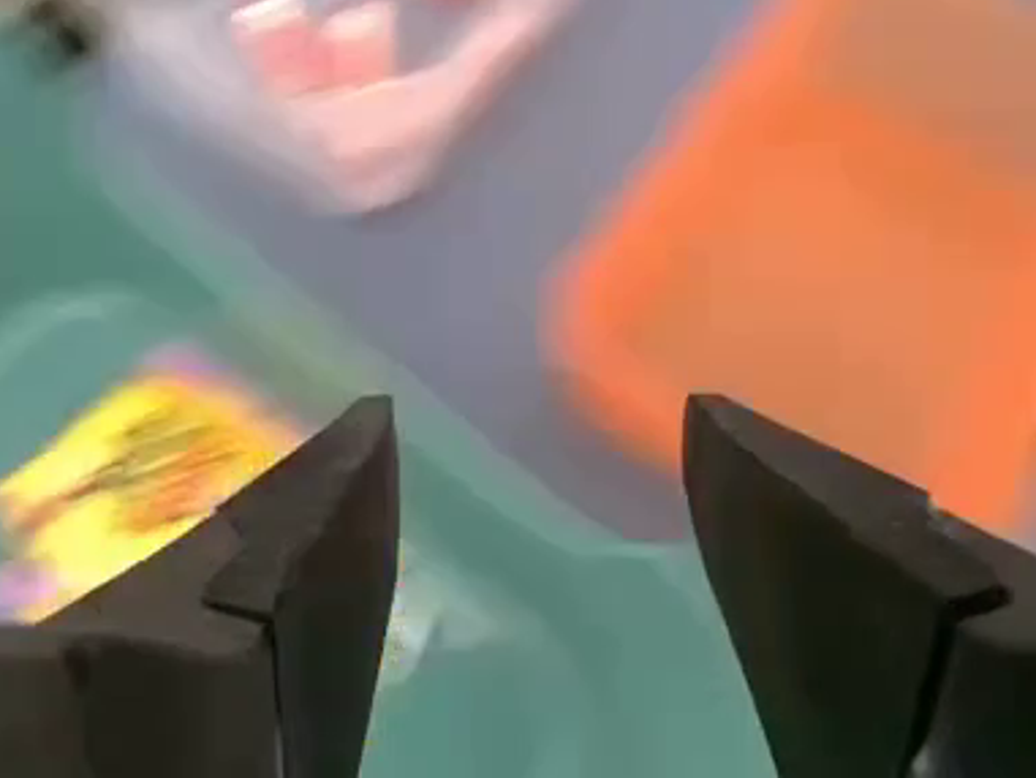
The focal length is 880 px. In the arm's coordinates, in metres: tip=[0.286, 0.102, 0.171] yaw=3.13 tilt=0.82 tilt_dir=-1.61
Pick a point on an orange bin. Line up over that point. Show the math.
Orange bin: pixel (863, 259)
Going straight down, the gripper lands at: (477, 620)
Error right in the picture: about 0.136 m
Error up in the picture: about 0.119 m
Picture right, in the arm's axes = (cos(yaw), sin(yaw)) = (cos(3.13), sin(3.13)) = (-1.000, 0.012)
Picture up, in the arm's axes = (-sin(yaw), cos(yaw)) = (-0.012, -1.000)
Move = error right * picture right + error up * picture up = 0.136 * (-1.000, 0.012) + 0.119 * (-0.012, -1.000) = (-0.137, -0.117) m
Target = tip + move = (0.286, 0.102) + (-0.137, -0.117) = (0.149, -0.015) m
Distance to move = sqrt((-0.137)^2 + (-0.117)^2) = 0.180 m
Lined up before the move (within 0.02 m)? 0.180 >= 0.02, so no
